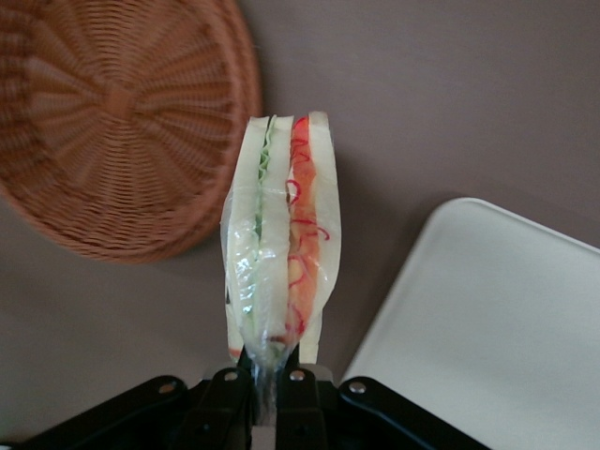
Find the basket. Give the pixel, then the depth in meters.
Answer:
(121,122), 0.354 meters

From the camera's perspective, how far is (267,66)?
32.2cm

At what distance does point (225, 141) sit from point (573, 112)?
292 millimetres

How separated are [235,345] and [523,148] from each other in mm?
288

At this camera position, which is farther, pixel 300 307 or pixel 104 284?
pixel 104 284

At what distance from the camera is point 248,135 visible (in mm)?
163

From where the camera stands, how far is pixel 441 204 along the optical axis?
1.081ft

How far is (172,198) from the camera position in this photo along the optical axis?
1.188 ft

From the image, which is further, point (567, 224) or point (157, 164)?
point (157, 164)

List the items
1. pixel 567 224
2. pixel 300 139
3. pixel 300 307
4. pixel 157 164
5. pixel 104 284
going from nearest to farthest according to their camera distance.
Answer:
pixel 300 307, pixel 300 139, pixel 567 224, pixel 157 164, pixel 104 284

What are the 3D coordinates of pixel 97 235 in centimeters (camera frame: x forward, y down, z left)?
(35.8, 0.6, 20.3)

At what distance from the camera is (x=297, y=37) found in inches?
12.23

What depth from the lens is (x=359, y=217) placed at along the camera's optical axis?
1.137 ft

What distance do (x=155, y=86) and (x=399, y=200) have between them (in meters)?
0.251

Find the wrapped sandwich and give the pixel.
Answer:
(284, 234)

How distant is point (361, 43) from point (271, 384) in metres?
0.283

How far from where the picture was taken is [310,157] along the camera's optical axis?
6.08 inches

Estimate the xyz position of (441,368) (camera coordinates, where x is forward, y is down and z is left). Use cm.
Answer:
(37.2, 14.3, -14.3)

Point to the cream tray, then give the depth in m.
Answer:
(505, 327), 0.347 m

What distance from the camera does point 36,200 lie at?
35.9 cm
